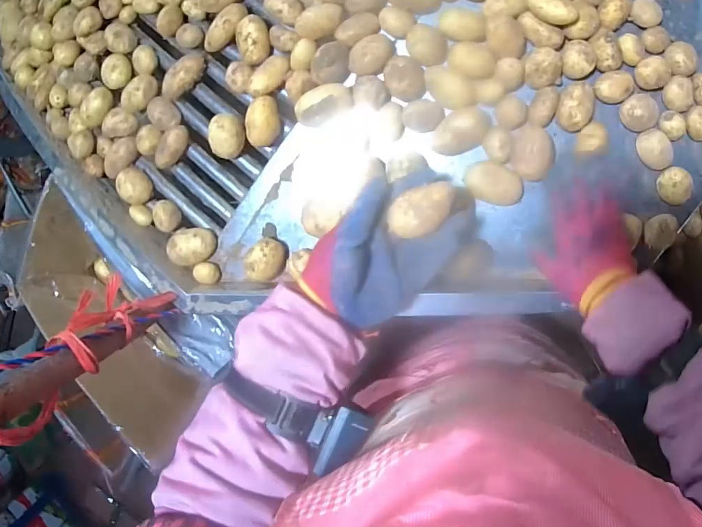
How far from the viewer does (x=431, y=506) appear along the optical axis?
153 millimetres

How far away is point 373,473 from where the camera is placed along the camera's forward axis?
227 mm

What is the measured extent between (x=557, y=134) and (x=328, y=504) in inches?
16.97

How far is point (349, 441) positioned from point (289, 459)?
0.054 meters

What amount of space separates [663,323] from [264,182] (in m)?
0.436

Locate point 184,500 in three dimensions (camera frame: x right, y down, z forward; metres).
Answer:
(-0.135, 0.164, 0.265)

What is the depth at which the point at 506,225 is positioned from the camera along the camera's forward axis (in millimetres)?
463

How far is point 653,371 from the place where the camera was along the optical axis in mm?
286

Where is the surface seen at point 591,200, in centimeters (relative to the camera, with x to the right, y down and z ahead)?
(23.5, -6.5, 37.8)

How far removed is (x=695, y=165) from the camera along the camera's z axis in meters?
0.395

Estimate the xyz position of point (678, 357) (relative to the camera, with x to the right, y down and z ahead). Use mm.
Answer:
(268, 81, 278)

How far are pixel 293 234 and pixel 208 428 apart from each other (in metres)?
0.254

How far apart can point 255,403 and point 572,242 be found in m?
0.323

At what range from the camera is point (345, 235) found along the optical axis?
343 millimetres

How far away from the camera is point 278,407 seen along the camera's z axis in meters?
0.320

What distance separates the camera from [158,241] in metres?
0.519

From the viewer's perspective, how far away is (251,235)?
20.09 inches
